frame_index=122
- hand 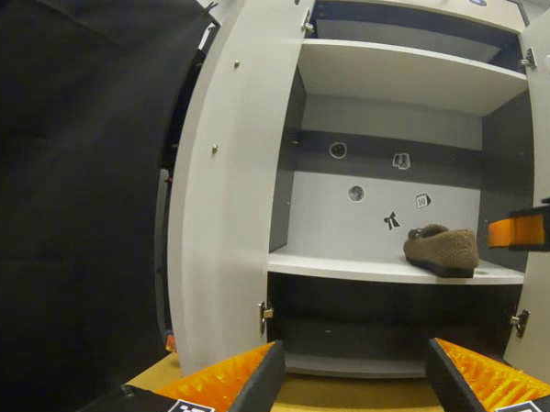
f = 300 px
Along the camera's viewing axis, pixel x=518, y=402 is 5 centimetres out.
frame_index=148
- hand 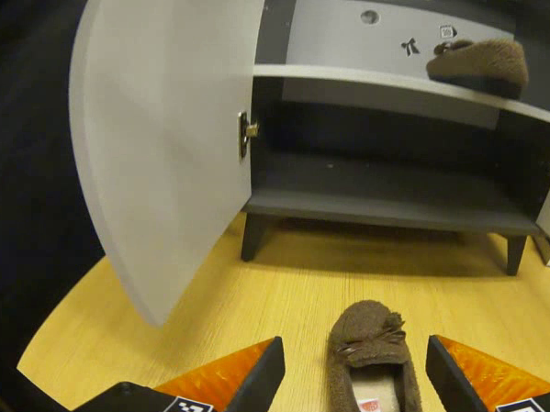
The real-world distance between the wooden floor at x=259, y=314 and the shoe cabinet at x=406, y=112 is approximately 48 centimetres.
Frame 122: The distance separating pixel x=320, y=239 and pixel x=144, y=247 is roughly 67 centimetres.
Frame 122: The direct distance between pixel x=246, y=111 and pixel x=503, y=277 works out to 46 centimetres.
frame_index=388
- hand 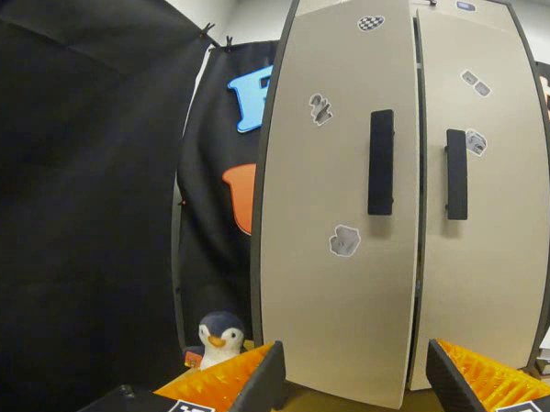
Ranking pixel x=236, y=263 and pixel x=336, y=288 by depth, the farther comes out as pixel x=236, y=263.
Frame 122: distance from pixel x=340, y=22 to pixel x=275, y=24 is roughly 35 centimetres
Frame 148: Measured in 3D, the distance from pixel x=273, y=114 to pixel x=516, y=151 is 45 centimetres.
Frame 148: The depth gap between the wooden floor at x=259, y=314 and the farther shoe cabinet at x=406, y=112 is 16 centimetres.
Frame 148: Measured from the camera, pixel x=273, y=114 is 51 centimetres away.
